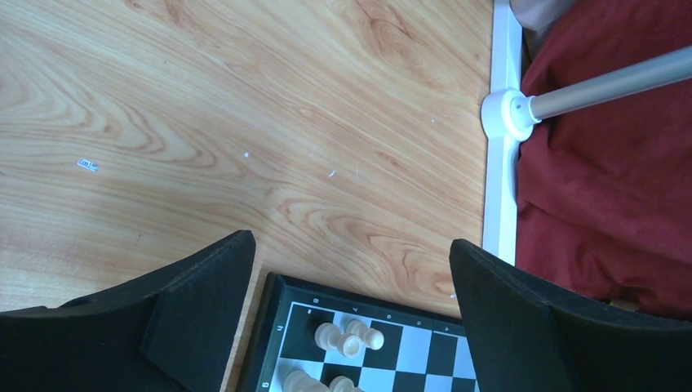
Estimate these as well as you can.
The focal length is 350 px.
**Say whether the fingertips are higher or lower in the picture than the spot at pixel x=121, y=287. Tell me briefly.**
In the picture, the fingertips appear higher than the spot at pixel x=121, y=287.

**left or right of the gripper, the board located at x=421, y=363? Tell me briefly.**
Going by the photo, right.

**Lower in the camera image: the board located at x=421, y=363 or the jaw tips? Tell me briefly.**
In the camera image, the board located at x=421, y=363 appears lower than the jaw tips.

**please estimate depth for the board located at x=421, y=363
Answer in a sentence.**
It's roughly 270 millimeters from the lens.

